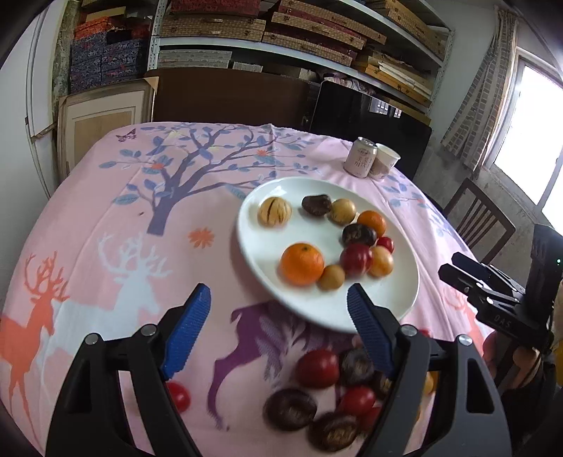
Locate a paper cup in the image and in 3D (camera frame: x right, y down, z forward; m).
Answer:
(385, 162), at (0.269, -0.172, 0.475)

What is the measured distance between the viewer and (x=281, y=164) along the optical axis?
444 mm

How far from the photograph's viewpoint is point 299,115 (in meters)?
1.106

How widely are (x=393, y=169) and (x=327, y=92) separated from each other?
2.222 ft

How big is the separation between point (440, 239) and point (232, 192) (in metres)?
0.436

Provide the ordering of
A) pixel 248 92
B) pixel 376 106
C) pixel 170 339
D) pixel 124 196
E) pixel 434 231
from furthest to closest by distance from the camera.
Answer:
pixel 376 106 > pixel 248 92 > pixel 434 231 > pixel 124 196 > pixel 170 339

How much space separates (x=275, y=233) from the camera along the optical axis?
27.9cm

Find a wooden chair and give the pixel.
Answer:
[479, 218]

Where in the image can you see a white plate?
(267, 260)

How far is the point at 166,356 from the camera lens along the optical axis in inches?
2.41

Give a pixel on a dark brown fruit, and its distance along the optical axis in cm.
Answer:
(316, 205), 31.1 cm

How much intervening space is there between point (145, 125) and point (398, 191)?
0.701 metres

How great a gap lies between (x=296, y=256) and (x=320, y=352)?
9.5cm

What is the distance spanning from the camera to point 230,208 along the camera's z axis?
300mm

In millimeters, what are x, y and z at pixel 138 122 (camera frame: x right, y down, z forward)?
(-716, -559, 829)

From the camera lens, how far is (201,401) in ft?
0.423

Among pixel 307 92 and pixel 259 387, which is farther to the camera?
pixel 307 92

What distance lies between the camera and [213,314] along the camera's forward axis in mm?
191

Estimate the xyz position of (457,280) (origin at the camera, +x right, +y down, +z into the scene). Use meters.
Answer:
(0.175, 0.048, 0.153)

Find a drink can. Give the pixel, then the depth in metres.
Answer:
[361,161], 0.473 metres

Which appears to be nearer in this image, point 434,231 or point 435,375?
point 435,375

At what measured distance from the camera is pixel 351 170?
49.9cm

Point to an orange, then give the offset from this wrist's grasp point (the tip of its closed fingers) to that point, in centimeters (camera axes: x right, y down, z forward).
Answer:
(302, 264), offset (2.3, -0.3, 8.0)
